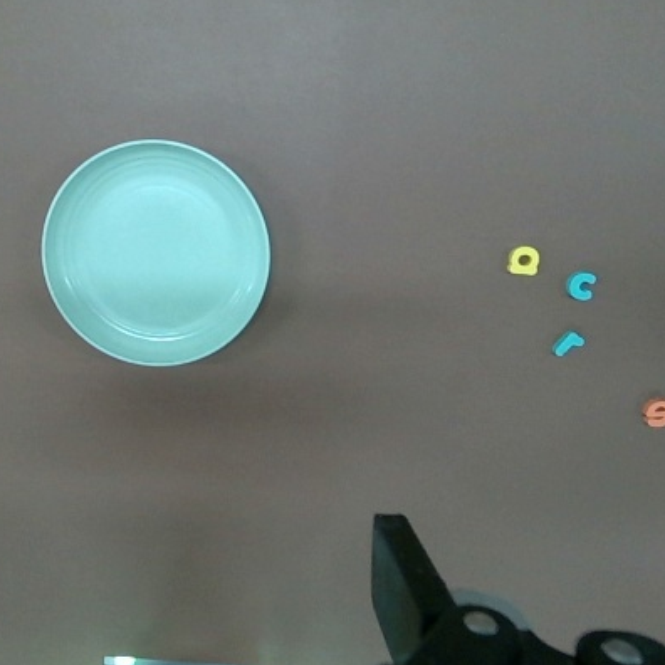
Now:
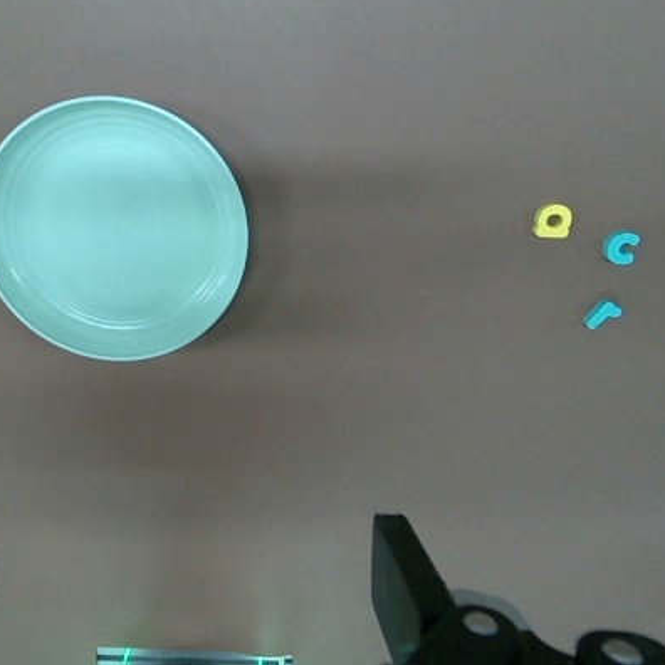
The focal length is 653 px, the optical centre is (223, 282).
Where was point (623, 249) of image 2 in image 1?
[583, 287]
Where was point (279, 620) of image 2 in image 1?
[279, 632]
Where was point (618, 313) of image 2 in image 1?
[581, 342]
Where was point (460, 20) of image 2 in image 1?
[445, 95]
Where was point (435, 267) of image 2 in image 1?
[425, 296]
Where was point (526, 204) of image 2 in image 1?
[501, 244]
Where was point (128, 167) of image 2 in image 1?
[172, 199]
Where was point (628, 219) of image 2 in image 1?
[586, 261]
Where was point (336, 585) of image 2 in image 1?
[334, 596]
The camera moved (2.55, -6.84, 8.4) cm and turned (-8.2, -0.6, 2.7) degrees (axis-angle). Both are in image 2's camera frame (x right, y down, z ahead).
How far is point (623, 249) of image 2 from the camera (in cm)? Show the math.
Match in image 1: (583, 287)
Lens distortion: small
With the camera's turn undone = (583, 287) rotated by (8.2, 0.6, -2.7) degrees = (594, 175)
Disparity in y = 175 - 249 = -74 px
Pixels from centre = 175 - 282 = -107 px
Depth = (focal length * move down - pixels from centre * move ahead) / disparity = (653 * (-6.84) - (-107) * 8.4) / (-74) = (-4466.52 - (-898.8)) / (-74) = -3567.72 / (-74) = 48.2 cm
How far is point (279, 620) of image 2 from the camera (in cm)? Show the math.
Match in image 1: (279, 632)
Lens distortion: small
With the camera's turn undone = (279, 632) rotated by (8.2, 0.6, -2.7) degrees = (296, 517)
Disparity in y = 517 - 620 = -103 px
Pixels from centre = 517 - 282 = 235 px
Depth = (focal length * move down - pixels from centre * move ahead) / disparity = (653 * (-6.84) - 235 * 8.4) / (-103) = (-4466.52 - 1974) / (-103) = -6440.52 / (-103) = 62.5 cm
